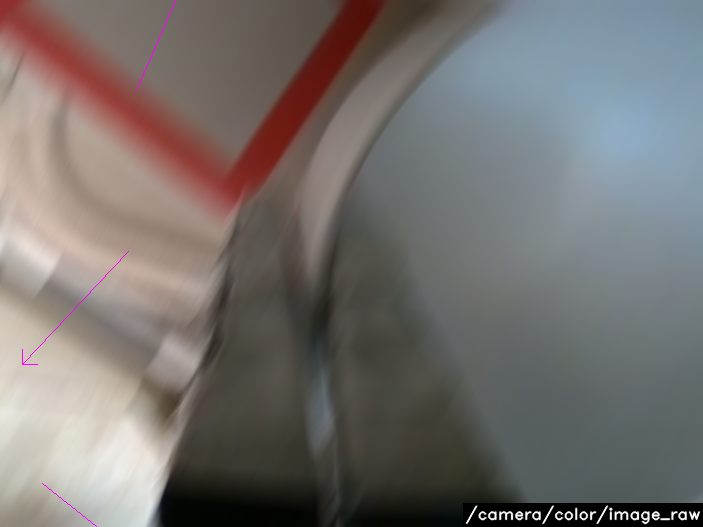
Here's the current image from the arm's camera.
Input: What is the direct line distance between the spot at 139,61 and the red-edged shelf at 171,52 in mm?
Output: 8 mm
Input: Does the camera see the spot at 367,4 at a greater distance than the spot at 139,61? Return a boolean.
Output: true
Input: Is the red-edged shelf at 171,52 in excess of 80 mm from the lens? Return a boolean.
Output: true
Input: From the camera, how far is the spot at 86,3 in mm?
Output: 132 mm
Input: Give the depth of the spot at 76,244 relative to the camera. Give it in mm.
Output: 234 mm
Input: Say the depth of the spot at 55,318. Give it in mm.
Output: 501 mm
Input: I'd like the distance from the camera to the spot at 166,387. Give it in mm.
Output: 553 mm
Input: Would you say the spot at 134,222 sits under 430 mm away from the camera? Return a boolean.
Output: true
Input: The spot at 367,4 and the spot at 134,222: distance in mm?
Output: 129 mm
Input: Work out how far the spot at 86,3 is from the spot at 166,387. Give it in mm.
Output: 467 mm
